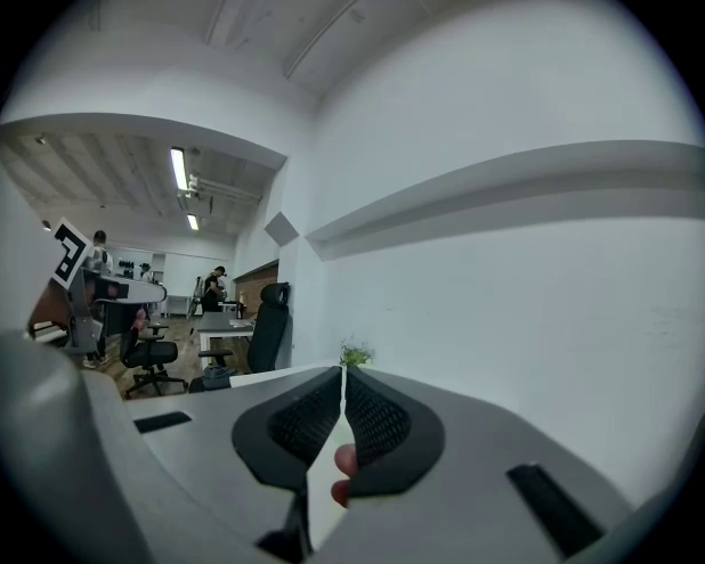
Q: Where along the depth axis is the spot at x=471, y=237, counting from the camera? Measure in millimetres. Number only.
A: 514
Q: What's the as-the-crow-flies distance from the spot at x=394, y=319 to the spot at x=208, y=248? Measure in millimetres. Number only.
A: 6502
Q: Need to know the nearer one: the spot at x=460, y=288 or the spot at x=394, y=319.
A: spot at x=460, y=288
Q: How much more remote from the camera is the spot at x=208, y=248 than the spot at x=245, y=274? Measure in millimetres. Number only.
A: 1632
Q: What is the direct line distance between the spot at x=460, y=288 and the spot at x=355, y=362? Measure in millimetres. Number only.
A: 533
